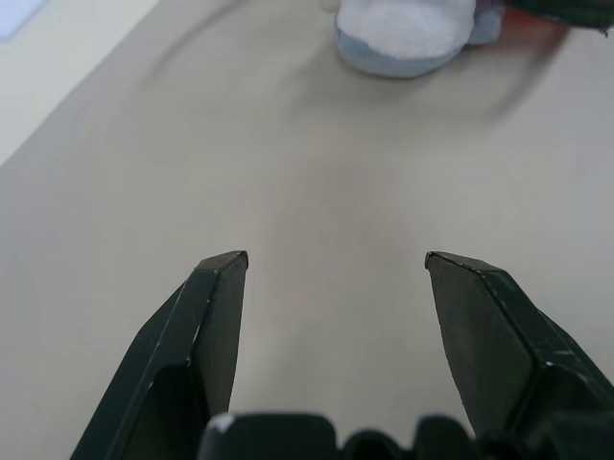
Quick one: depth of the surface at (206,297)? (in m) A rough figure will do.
approx. 0.07m
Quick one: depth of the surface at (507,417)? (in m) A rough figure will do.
approx. 0.07m
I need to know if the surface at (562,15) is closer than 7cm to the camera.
no
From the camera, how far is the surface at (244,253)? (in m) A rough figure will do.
approx. 0.10m
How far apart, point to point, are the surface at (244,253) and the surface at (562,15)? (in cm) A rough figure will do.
approx. 16cm
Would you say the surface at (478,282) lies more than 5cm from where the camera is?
yes
